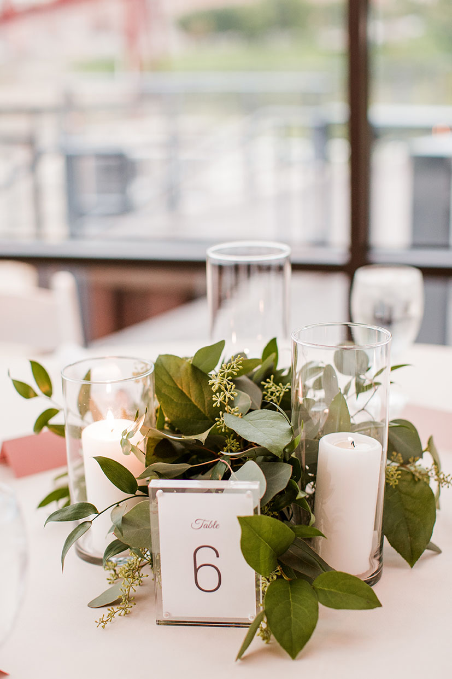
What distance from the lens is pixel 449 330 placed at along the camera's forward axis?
2.60 metres

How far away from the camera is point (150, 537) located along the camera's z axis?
631 millimetres

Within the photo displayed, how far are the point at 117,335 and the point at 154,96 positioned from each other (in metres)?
1.28

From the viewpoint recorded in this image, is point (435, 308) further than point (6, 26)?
No

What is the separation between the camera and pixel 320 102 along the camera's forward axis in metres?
2.85

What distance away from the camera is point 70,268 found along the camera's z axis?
2775 millimetres

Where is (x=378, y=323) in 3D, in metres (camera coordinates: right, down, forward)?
(0.25, -0.03, 1.18)

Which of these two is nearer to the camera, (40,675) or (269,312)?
(40,675)

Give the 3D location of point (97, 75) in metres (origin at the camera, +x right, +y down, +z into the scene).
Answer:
(-0.59, -1.20, 3.29)

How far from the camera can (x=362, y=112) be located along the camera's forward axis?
2.26 m

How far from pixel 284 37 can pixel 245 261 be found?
218cm

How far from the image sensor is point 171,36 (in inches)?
119

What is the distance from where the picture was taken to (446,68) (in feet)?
7.66

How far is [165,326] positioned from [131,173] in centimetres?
110

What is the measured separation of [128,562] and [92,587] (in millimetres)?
56

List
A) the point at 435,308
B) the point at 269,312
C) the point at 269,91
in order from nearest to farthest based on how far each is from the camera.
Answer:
the point at 269,312, the point at 435,308, the point at 269,91

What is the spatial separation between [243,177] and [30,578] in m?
2.65

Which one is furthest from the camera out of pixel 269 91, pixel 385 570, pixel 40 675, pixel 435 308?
pixel 269 91

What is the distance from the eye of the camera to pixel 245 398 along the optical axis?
27.1 inches

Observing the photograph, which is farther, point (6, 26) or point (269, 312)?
point (6, 26)

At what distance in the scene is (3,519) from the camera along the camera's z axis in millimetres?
473

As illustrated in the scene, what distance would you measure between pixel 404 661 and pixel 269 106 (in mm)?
2792

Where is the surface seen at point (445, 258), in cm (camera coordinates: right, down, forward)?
(73, -27, 241)
